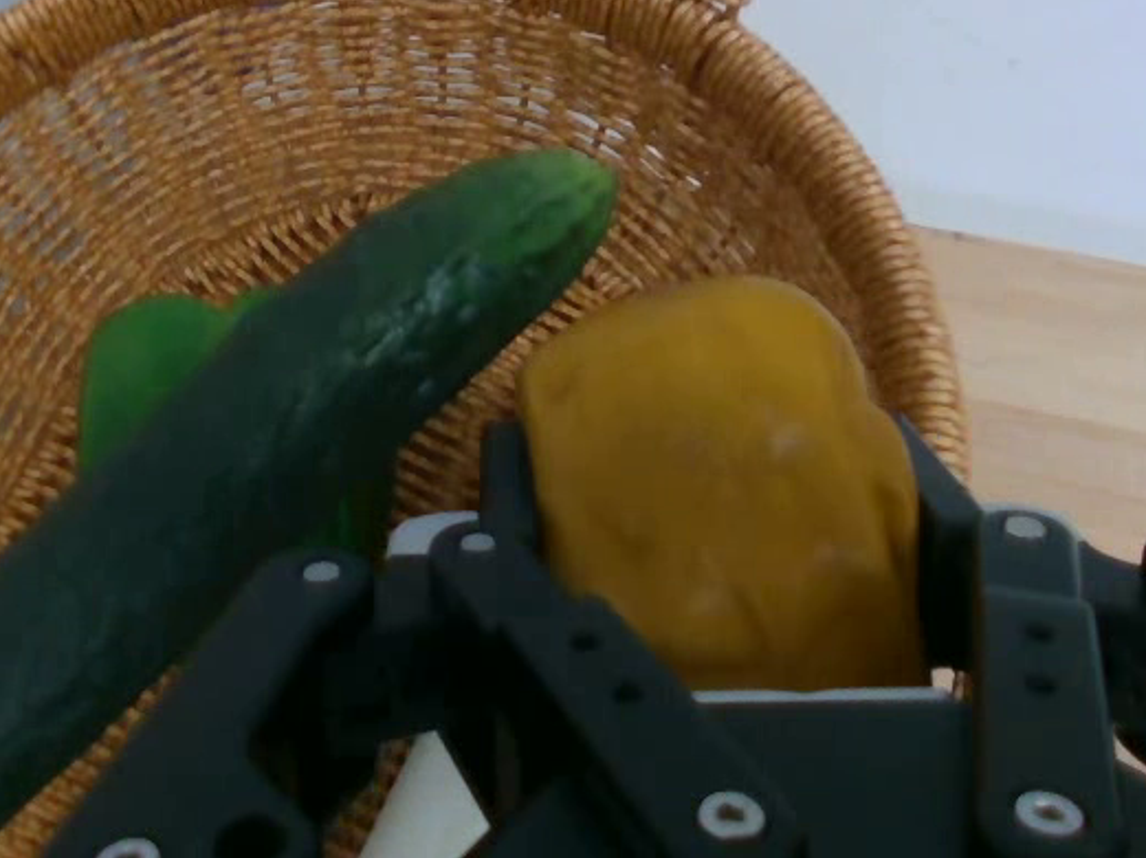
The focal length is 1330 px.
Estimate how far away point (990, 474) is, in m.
0.320
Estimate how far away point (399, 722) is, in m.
0.143
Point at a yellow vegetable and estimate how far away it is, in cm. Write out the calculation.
Position in the image: (711, 469)
Endpoints: (537, 500), (914, 475)
Span in the image = sqrt((914 - 537)**2 + (500 - 475)**2) = 378 px
Actual span ~ 4.5 cm
Depth = focal length * actual span / span in the image = 1330 * 4.5 / 378 = 15.8 cm
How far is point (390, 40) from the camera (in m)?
0.353
